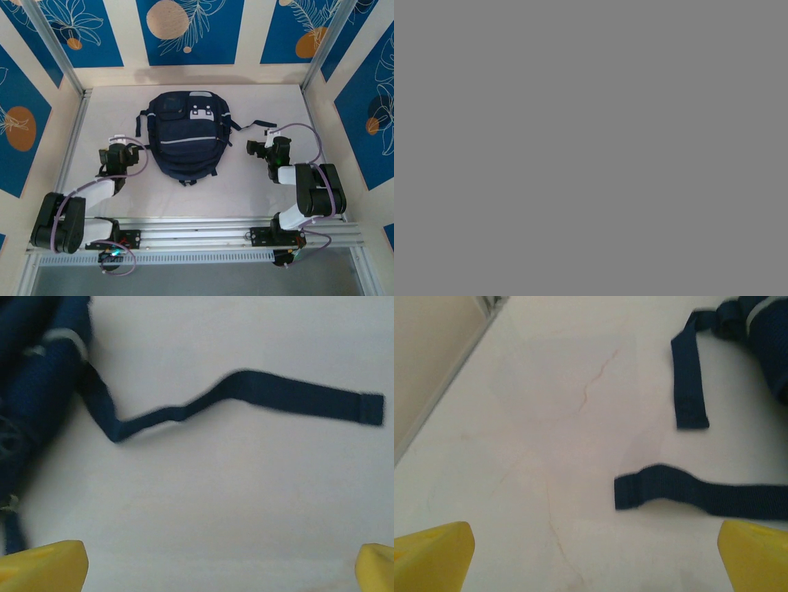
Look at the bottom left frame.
Q: Find: distance between gripper tips and the long strap seen at (274, 397). Measure in mm. Return JSON.
A: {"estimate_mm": 136}
